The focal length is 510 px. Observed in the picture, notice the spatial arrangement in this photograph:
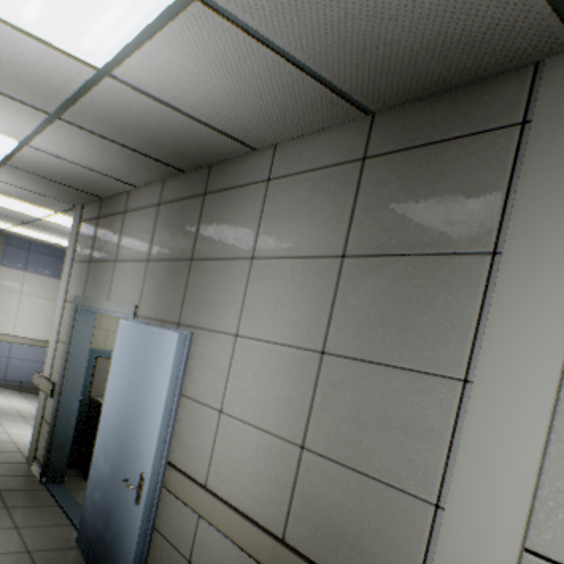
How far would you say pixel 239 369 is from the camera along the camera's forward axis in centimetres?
305

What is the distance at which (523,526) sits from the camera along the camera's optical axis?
1.52 metres

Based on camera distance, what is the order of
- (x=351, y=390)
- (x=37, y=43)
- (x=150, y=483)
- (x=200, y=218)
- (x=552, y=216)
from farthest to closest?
(x=200, y=218), (x=150, y=483), (x=37, y=43), (x=351, y=390), (x=552, y=216)

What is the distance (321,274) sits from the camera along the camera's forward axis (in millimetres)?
2673

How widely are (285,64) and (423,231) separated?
3.08 ft

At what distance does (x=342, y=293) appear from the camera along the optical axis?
8.25 feet

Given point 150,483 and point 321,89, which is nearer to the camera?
point 321,89

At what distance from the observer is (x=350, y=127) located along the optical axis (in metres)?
2.79

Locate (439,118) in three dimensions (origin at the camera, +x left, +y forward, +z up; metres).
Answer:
(-0.68, 2.32, 0.68)

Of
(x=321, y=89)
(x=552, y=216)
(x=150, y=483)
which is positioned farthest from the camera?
(x=150, y=483)

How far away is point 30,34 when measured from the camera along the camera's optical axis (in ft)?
8.87

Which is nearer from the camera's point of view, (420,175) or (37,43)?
(420,175)

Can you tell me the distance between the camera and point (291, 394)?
2.61 meters

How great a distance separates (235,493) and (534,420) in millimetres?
1784

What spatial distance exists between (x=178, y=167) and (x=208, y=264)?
37.5 inches

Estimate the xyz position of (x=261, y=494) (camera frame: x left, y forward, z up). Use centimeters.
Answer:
(11, 260, -116)

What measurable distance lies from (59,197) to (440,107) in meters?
5.20

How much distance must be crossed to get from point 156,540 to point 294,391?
5.71ft

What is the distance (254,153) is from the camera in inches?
138

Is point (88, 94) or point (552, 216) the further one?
point (88, 94)

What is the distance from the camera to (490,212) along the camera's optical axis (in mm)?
1992

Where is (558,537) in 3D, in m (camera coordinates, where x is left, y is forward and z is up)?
(-0.87, 1.46, -0.80)

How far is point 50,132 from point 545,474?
13.0 feet
